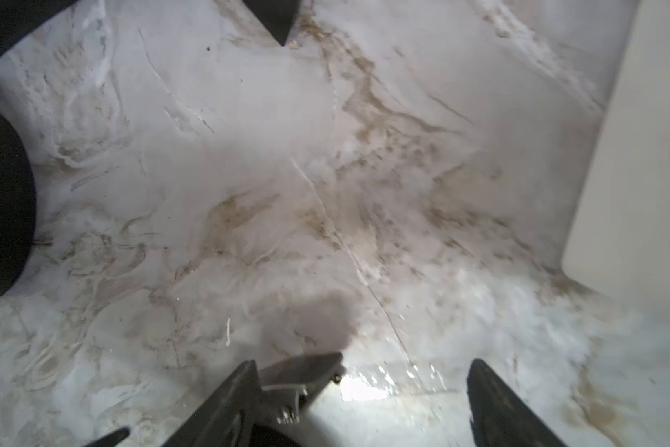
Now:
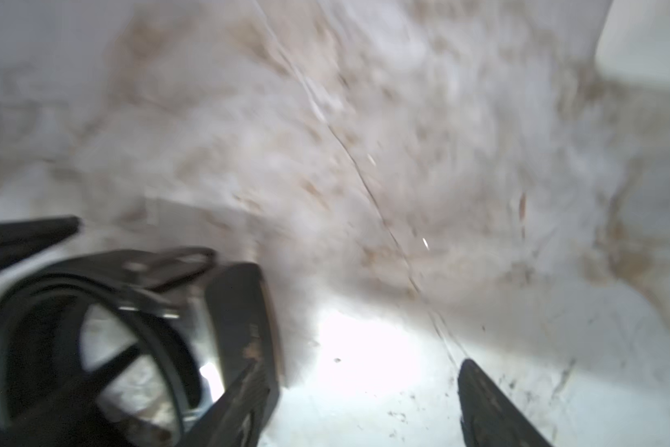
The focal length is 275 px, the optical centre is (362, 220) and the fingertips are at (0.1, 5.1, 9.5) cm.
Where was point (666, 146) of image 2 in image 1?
[617, 332]
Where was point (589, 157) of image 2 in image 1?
[563, 332]
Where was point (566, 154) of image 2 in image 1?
[545, 329]
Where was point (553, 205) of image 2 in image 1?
[538, 364]
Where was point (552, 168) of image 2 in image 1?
[536, 338]
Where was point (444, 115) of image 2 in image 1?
[455, 291]
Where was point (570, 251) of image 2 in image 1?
[553, 400]
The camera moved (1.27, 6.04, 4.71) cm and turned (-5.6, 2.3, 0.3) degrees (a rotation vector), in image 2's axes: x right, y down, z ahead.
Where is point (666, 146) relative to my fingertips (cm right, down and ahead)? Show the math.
Match in image 1: (617, 332)
Lens distortion: small, but non-square pixels can throw off triangulation
Estimated depth ≈ 9.6 cm
Right of the camera ≈ 10.6 cm
Down from the camera ≈ -2.4 cm
From the fingertips = (right, down, depth) − fingertips = (10.6, -2.4, 9.6) − (0.1, 5.1, 9.5) = (10.5, -7.5, 0.1) cm
Between the fingers? no
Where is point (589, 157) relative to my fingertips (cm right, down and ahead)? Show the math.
Match in image 1: (563, 332)
Lens distortion: small, but non-square pixels can throw off triangulation
Estimated depth ≈ 10.1 cm
Right of the camera = (x − centre x) × depth ÷ focal length = (589 − 362) × 10.1 ÷ 275 = 8.3 cm
Down from the camera = (y − centre y) × depth ÷ focal length = (157 − 220) × 10.1 ÷ 275 = -2.3 cm
From the fingertips = (right, down, depth) − fingertips = (8.3, -2.3, 10.1) − (0.1, 5.1, 9.5) = (8.2, -7.4, 0.6) cm
Between the fingers? no
